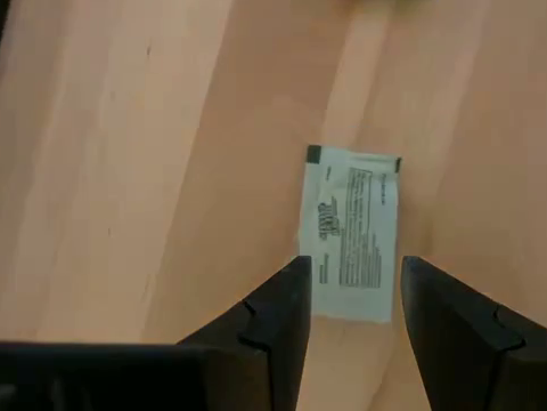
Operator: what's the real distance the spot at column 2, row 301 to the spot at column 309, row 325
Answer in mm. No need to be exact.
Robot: 130 millimeters
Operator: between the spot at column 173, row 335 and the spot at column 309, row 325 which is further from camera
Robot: the spot at column 173, row 335
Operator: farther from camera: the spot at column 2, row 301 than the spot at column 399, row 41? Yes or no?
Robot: yes
